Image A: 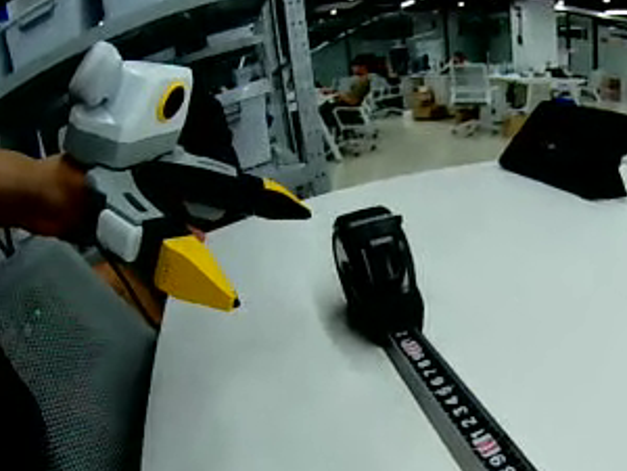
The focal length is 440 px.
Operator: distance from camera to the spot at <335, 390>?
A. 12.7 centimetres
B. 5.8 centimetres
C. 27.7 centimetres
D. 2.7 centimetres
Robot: C
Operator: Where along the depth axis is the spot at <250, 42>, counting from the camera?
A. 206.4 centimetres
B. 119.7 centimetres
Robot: A
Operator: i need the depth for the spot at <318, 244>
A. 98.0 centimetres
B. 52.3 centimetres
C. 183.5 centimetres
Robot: B
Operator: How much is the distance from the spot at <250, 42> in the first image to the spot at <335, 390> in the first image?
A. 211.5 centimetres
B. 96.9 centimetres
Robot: A
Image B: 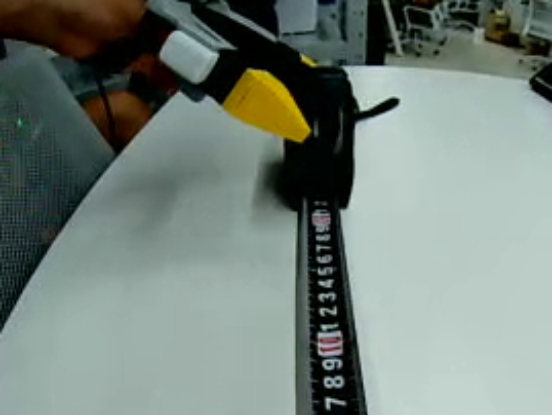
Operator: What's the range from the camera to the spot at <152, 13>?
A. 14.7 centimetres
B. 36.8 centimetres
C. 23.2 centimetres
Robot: C
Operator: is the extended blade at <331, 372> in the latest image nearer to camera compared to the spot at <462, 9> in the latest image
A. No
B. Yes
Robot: B
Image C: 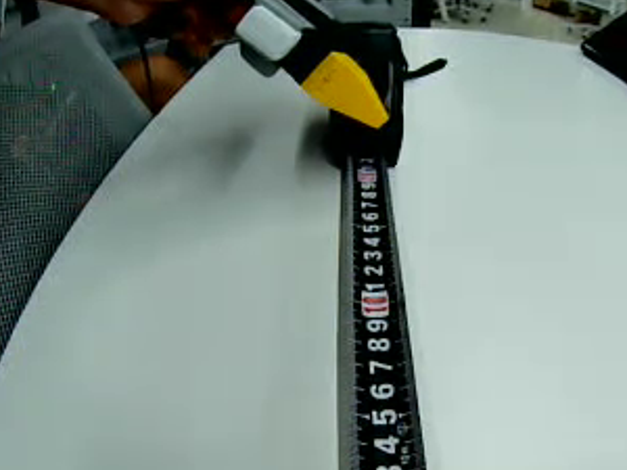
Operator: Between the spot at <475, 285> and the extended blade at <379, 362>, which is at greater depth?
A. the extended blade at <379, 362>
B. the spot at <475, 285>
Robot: B
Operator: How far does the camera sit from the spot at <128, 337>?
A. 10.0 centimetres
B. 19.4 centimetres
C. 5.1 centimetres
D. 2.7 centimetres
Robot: B
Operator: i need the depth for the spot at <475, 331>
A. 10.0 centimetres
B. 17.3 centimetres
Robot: B
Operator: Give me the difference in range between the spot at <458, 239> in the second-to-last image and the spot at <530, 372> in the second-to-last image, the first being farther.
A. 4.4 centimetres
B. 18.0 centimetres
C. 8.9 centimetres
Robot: C
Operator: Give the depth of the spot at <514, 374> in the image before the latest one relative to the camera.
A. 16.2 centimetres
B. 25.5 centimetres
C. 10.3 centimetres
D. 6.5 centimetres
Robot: A
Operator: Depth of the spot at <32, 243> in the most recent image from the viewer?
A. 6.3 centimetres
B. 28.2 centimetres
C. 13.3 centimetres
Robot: B
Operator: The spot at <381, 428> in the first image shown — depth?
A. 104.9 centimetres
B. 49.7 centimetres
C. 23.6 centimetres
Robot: C
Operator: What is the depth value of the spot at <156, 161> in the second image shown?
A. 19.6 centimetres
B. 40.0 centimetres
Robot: B
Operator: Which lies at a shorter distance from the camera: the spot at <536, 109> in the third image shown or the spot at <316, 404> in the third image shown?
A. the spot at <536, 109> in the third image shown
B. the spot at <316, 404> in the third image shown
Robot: B
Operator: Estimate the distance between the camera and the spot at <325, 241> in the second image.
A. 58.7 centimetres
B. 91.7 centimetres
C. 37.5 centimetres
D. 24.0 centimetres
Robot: D
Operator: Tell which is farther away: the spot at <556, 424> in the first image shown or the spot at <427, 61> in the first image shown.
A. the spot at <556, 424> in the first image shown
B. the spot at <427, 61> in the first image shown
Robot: B
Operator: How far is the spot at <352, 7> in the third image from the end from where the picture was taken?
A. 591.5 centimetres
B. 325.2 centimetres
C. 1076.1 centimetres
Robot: A
